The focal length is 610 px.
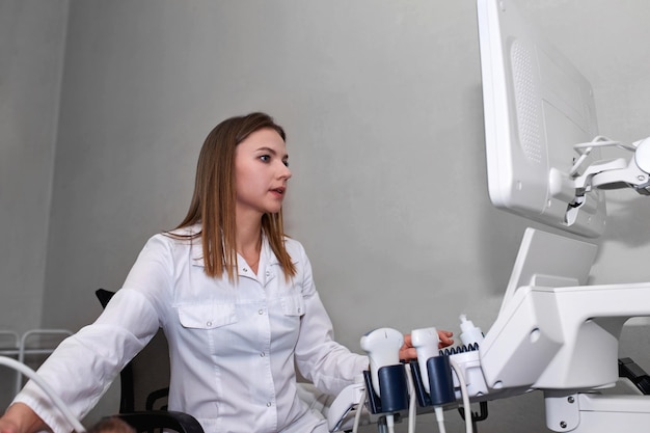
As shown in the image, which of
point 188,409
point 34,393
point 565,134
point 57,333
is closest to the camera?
point 34,393

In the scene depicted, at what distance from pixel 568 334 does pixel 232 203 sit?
2.75 feet

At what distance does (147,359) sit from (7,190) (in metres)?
1.74

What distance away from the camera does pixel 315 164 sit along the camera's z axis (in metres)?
2.05

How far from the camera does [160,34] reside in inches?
109

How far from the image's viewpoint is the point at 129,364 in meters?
1.65

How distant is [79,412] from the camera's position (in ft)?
3.12

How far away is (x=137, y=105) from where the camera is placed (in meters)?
2.79

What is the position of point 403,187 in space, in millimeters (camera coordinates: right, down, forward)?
(234, -87, 1831)

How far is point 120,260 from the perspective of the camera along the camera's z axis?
2.67 meters

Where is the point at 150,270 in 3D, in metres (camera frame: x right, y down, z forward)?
(-0.36, 0.11, 1.25)

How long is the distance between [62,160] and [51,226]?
343 mm

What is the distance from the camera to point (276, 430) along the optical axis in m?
1.30

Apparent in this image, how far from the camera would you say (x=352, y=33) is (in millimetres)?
2035

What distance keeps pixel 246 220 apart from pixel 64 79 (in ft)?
7.42

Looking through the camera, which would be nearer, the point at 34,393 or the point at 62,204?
the point at 34,393

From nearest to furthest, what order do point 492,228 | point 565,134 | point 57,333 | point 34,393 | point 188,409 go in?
point 34,393 → point 565,134 → point 188,409 → point 492,228 → point 57,333

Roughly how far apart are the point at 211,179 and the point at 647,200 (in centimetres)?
104

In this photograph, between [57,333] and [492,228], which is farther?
[57,333]

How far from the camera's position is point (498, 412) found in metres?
1.58

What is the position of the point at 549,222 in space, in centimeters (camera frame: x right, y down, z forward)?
(36, 1, 97)

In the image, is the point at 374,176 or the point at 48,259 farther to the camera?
the point at 48,259

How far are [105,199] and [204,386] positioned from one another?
175 cm
